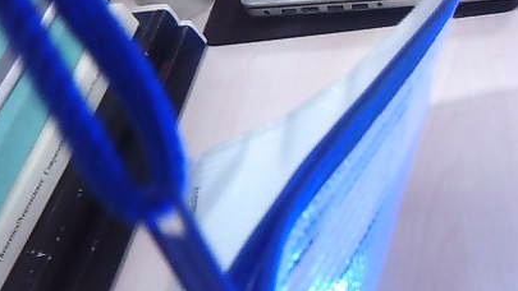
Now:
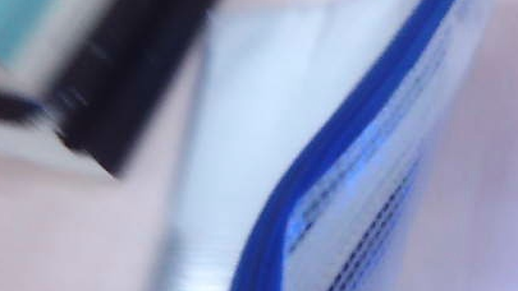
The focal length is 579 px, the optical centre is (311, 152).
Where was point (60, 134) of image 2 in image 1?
out of view
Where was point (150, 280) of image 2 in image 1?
out of view
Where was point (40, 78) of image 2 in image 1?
out of view
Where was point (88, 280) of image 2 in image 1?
out of view
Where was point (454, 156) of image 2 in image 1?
out of view
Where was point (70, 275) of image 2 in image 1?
out of view
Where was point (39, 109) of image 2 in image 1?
out of view
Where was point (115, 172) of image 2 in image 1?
out of view
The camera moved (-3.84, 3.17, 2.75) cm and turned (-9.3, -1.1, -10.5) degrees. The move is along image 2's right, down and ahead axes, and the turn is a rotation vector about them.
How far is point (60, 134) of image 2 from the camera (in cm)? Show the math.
Match in image 1: out of view, so can't triangulate
Depth by eye ≈ 30.7 cm
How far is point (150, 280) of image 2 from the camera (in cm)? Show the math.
Match in image 1: out of view, so can't triangulate
Depth by eye ≈ 29.8 cm
